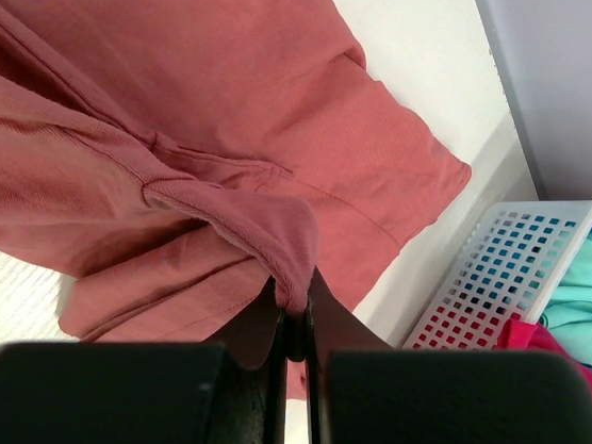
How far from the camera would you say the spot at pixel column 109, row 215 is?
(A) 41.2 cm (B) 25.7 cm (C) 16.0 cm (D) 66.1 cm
C
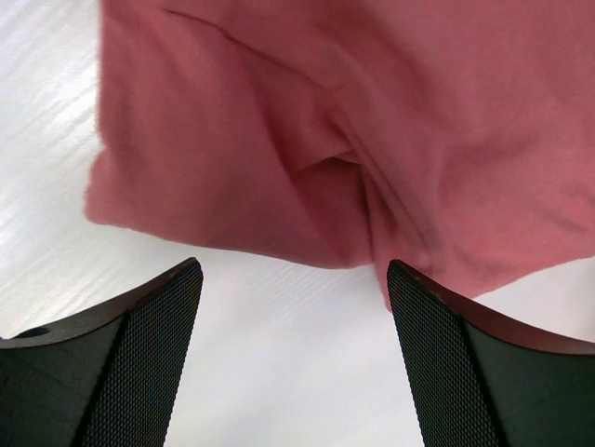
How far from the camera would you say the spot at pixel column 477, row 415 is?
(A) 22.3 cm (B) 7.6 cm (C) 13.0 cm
B
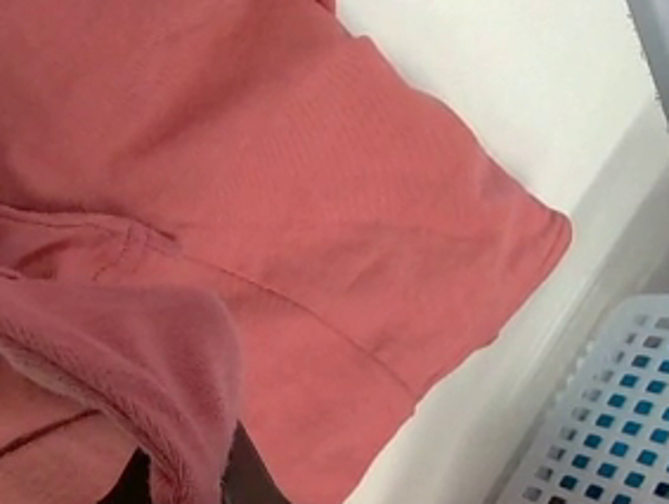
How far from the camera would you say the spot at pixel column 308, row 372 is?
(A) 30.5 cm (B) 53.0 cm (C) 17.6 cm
A
